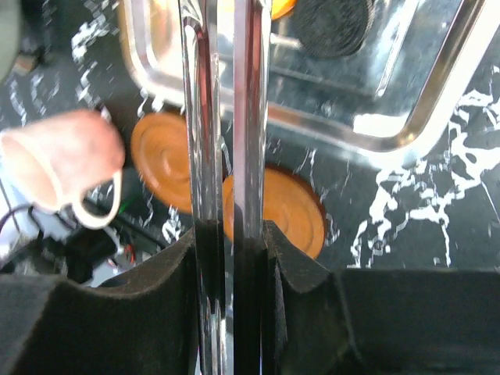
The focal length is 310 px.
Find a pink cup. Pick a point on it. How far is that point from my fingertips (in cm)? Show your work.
Where the fingertips would meet: pixel (233, 225), depth ≈ 14.9 cm
Pink cup: pixel (58, 156), depth ≈ 28.2 cm
Ahead = object depth - fingertip depth = 28.2 - 14.9 = 13.3 cm
Right of the fingertips ≈ -17.0 cm
Down from the fingertips ≈ -4.8 cm
Distance = √(ahead² + right² + down²) = √(13.3² + (-17.0)² + (-4.8)²) = 22.1 cm
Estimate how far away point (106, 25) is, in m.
0.278
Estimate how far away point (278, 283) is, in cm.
7.1
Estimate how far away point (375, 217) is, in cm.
24.4
